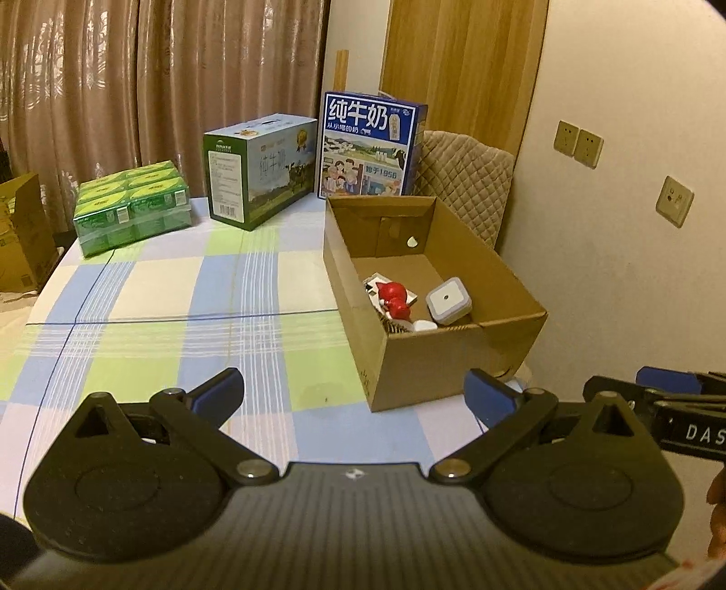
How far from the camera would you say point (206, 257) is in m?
0.605

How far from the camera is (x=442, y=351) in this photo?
1.119ft

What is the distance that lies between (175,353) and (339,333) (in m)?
0.239

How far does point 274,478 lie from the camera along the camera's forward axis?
58 millimetres

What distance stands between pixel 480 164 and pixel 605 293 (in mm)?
499

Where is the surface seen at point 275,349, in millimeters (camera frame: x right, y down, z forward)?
(-108, 85, 455)

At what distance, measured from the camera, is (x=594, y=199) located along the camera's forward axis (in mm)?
704

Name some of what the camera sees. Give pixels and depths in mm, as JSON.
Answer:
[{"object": "red toy", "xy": [392, 293], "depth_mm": 510}, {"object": "green-and-white milk box", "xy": [260, 175], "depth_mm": 652}, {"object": "desk", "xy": [190, 291], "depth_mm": 525}, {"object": "blue milk box", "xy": [370, 145], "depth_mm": 720}]

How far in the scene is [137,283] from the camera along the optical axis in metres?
0.521

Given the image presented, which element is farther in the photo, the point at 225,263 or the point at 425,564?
the point at 225,263

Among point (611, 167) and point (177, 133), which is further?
point (177, 133)

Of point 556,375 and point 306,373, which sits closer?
point 306,373

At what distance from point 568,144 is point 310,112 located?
1.157 metres

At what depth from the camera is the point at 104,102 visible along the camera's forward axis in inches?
43.39

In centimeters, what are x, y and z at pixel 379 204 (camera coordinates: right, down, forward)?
(4.5, -14.5, 58.4)

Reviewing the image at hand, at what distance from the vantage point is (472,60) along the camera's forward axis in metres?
0.731

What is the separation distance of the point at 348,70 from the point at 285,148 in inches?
20.45

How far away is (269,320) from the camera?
0.497m
